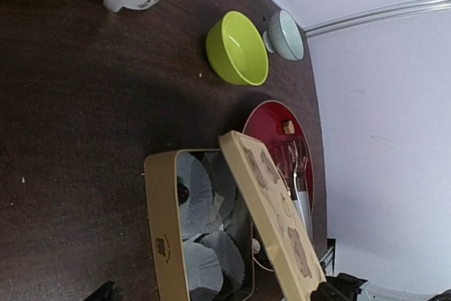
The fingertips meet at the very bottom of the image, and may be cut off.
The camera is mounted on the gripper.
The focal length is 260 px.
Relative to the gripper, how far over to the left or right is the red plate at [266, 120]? right 0.088 meters
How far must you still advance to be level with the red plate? 0.383 meters
